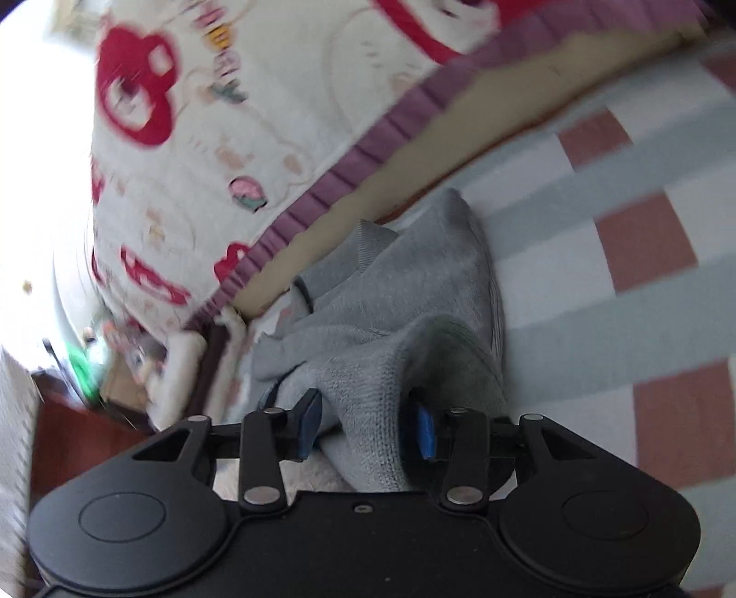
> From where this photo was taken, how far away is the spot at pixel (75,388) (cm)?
96.1
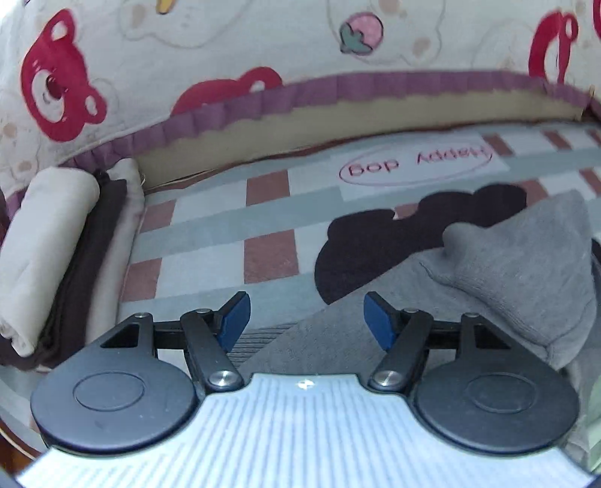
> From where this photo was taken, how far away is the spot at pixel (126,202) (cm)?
40.6
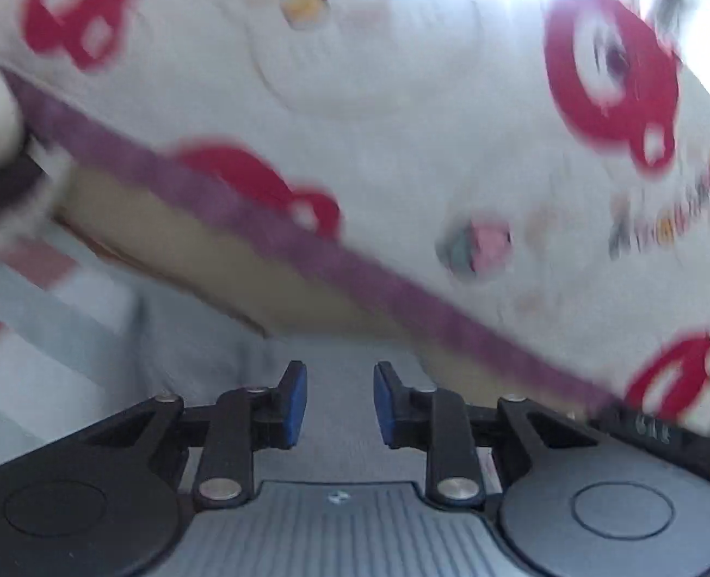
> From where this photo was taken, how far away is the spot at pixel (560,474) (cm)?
6.2
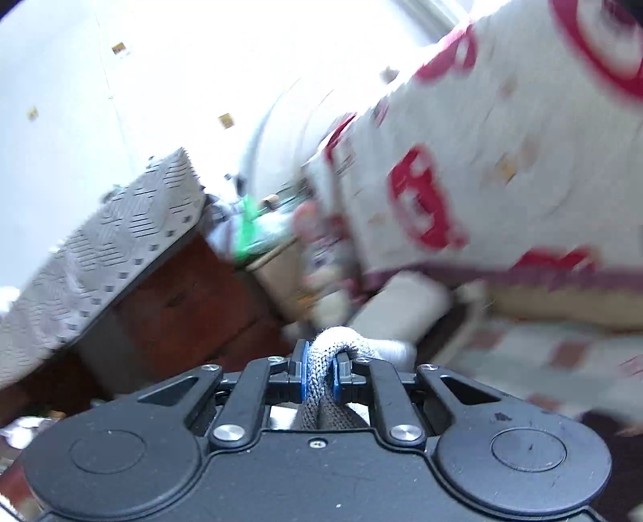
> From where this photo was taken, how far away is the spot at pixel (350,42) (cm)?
134.1
